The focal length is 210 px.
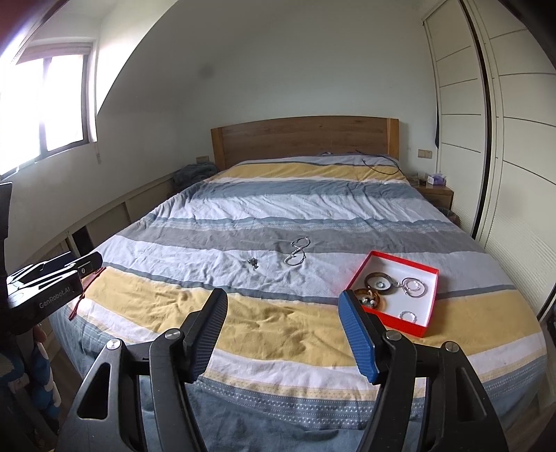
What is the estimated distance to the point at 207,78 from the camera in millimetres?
1723

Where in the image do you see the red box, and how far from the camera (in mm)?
(394, 289), 475 mm

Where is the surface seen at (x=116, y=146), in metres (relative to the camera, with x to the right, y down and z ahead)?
(-1.377, -0.745, 1.255)

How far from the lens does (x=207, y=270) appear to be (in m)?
0.61

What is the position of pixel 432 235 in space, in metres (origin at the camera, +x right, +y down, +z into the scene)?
(0.562, -0.007, 0.666)

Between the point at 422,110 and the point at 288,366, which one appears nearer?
the point at 288,366

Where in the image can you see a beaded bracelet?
(297,252)

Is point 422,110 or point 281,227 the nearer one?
point 281,227

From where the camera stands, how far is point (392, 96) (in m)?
1.52

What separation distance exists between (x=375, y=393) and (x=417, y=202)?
1.03 m

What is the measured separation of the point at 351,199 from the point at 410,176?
1262 millimetres

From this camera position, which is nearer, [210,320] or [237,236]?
[210,320]

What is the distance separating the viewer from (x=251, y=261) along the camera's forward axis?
0.64 m

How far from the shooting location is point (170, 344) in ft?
0.22

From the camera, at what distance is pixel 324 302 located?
47.4cm

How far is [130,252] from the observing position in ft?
2.35

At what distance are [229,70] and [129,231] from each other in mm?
1867

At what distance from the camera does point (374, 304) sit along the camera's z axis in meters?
0.44

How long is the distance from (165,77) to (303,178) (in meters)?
1.94
